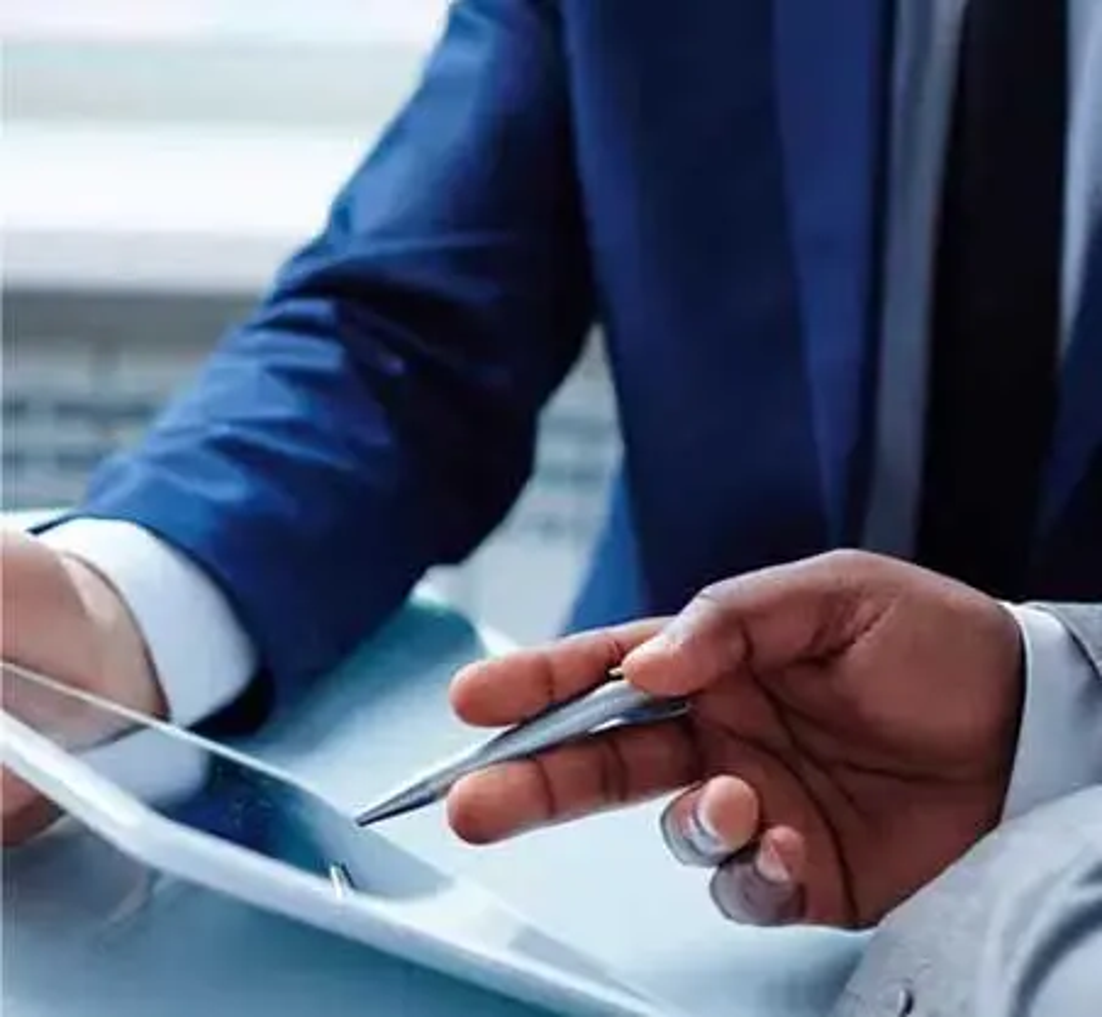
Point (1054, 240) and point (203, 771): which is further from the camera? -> Point (1054, 240).
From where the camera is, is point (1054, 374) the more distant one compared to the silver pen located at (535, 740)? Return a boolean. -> True
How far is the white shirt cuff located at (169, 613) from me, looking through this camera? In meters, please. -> 1.37 meters.
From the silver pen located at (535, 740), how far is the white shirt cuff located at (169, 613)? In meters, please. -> 0.22 meters.
